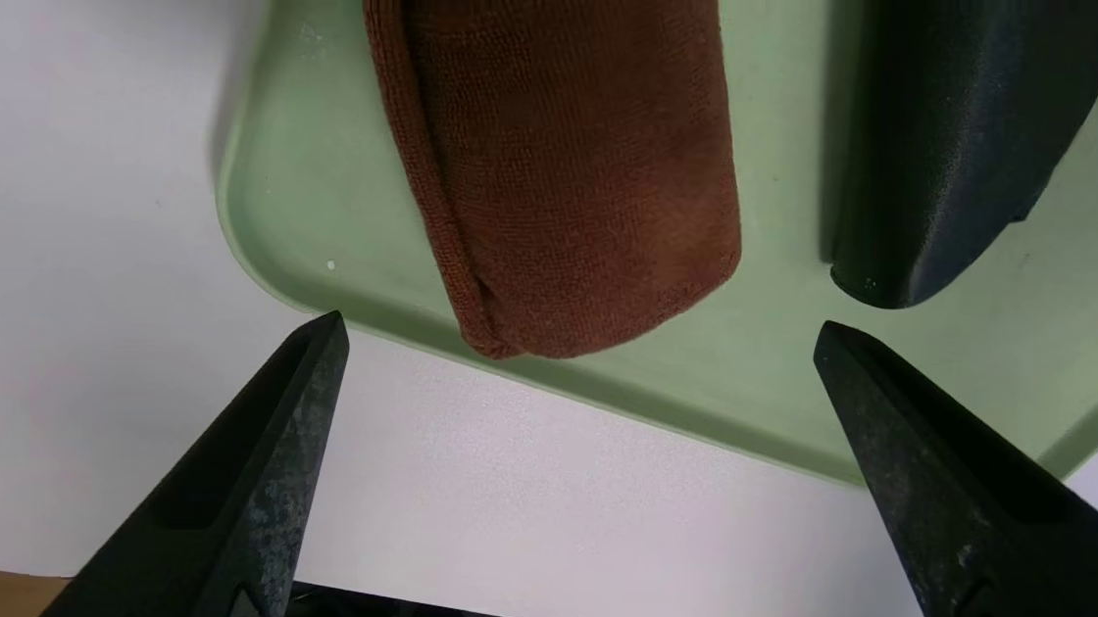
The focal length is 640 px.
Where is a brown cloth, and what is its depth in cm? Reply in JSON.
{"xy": [555, 99], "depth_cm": 12.5}
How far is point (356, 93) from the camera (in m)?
0.18
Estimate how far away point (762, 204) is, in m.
0.21
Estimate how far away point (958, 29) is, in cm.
15.5
